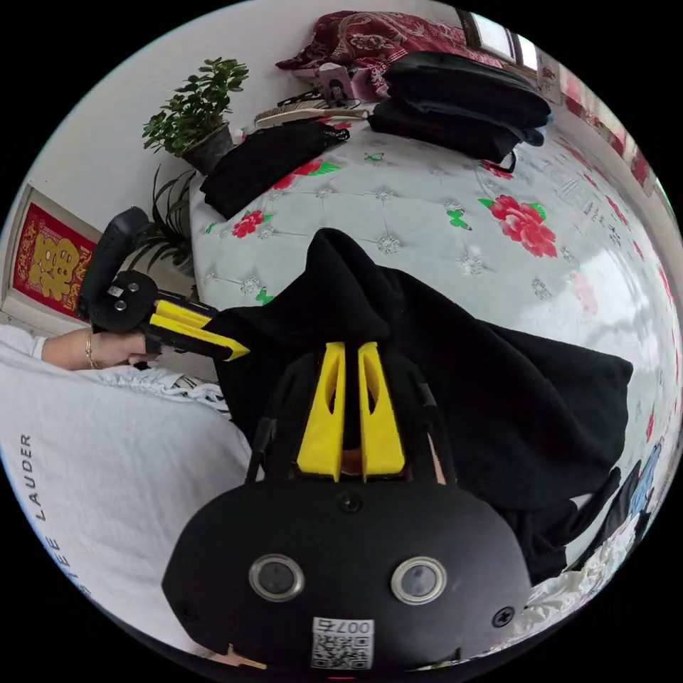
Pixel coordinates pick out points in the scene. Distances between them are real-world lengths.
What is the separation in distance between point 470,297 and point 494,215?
20.5 centimetres

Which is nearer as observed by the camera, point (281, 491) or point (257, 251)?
point (281, 491)

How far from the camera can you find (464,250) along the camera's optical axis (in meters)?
0.248

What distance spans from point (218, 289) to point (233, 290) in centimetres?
4.8

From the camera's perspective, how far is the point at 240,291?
1.067 feet

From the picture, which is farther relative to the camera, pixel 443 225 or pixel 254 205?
pixel 254 205

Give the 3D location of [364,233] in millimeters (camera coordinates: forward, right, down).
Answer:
(291, 41, -185)

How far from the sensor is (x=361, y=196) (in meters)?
0.316

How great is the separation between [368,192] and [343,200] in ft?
0.169

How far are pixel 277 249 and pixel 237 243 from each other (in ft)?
0.394

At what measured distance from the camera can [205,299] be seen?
34.8 centimetres

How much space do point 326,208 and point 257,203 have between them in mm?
203

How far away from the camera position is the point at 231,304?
1.066 feet

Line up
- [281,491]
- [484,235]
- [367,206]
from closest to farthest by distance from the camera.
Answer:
[281,491] < [484,235] < [367,206]

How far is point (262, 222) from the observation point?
1.182ft

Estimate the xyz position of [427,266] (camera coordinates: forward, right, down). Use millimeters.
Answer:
(256, 126, -116)

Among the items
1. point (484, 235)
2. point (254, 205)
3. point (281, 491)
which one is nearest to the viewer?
point (281, 491)

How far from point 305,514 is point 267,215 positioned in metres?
0.482

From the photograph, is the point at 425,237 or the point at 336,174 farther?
the point at 336,174

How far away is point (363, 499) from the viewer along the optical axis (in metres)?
0.045

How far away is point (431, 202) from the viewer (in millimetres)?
281

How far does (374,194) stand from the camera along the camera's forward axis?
0.311 meters

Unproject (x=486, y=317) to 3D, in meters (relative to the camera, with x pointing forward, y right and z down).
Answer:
(0.220, 0.194, -0.040)
